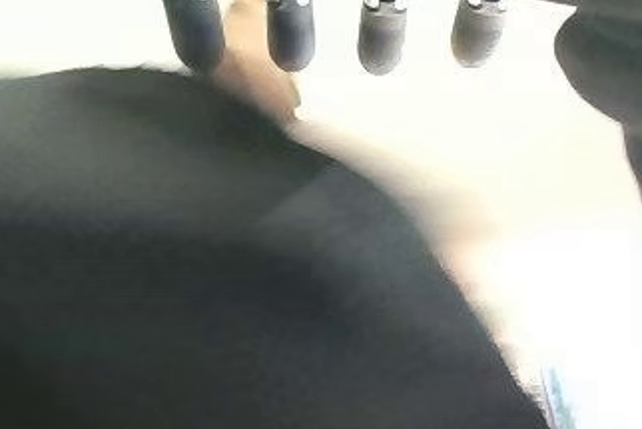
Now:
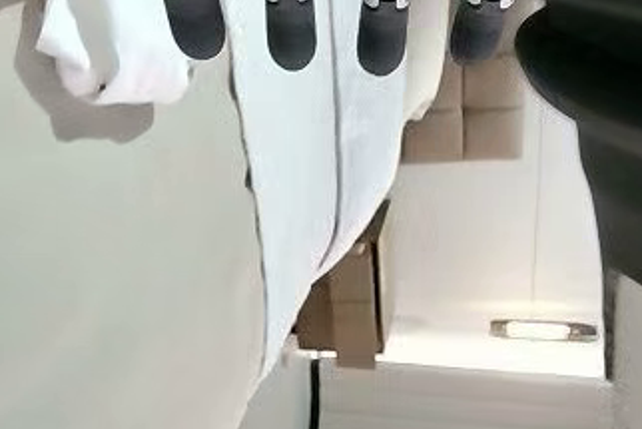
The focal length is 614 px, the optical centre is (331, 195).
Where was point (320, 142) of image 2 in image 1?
out of view
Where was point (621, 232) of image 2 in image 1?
on the gripper
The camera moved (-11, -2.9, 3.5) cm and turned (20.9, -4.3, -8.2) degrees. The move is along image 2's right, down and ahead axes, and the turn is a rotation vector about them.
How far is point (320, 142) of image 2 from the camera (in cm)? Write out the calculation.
In image 1: out of view, so can't triangulate
Estimated depth ≈ 82.5 cm
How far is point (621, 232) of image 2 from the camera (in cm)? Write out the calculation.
In image 1: it moves with the camera, so can't triangulate
Estimated depth ≈ 6.1 cm
